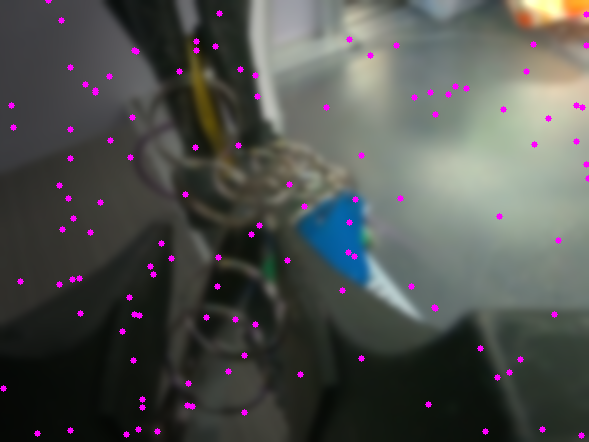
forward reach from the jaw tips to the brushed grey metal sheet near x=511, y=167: 24.7 cm
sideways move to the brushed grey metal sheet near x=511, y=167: right: 27.0 cm
